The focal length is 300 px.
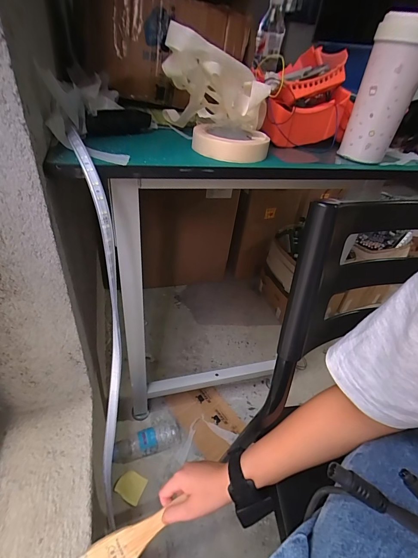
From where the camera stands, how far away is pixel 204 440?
82.8 centimetres

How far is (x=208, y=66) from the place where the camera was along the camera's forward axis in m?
0.389

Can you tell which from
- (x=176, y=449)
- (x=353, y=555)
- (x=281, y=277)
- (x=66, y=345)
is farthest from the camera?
(x=281, y=277)

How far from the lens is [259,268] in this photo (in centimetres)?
142.7

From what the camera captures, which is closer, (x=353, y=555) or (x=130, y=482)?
(x=353, y=555)

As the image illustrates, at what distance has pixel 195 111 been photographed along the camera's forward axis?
1.607 ft

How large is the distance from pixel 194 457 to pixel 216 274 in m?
0.754

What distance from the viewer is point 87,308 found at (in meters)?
0.617

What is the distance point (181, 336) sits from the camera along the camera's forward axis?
110.8cm

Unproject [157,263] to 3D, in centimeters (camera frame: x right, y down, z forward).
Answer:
(-21.0, -6.4, 122.0)

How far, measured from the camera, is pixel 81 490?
456 millimetres

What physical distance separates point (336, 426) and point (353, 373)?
9.1 centimetres

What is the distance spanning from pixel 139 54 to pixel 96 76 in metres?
0.102

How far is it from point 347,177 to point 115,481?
83.5 centimetres

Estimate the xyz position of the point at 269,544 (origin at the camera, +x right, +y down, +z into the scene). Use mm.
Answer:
(134, 587, 663)

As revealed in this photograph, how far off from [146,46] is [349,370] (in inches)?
24.36

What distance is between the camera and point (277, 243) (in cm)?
112.9

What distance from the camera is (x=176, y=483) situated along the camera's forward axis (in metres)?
0.407

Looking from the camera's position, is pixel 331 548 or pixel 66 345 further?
pixel 66 345

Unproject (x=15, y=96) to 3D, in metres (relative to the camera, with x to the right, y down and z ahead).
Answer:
(-0.179, -0.169, 0.277)

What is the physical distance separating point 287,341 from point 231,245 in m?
1.008

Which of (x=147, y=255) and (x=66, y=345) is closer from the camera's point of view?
(x=66, y=345)

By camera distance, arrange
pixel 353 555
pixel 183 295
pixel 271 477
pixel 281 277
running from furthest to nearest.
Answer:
pixel 183 295 > pixel 281 277 > pixel 271 477 > pixel 353 555
